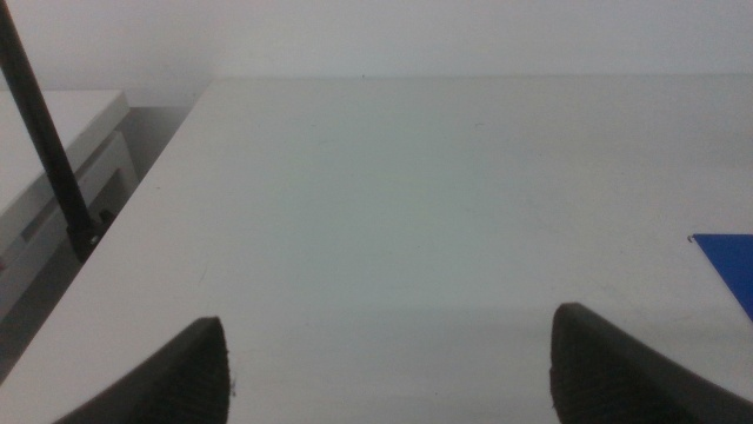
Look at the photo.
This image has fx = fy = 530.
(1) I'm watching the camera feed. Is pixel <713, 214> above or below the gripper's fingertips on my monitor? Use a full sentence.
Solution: In the 2D image, pixel <713, 214> is above the gripper's fingertips.
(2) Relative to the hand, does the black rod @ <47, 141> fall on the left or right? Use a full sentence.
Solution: Relative to the gripper, the black rod @ <47, 141> is on the left.
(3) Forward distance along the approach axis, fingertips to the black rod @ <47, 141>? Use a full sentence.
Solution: In the pointing direction, the distance still to close between the jaws and the black rod @ <47, 141> is 0.295 m.
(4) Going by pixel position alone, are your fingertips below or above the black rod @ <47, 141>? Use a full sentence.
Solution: In the image, the fingertips are below the black rod @ <47, 141>.
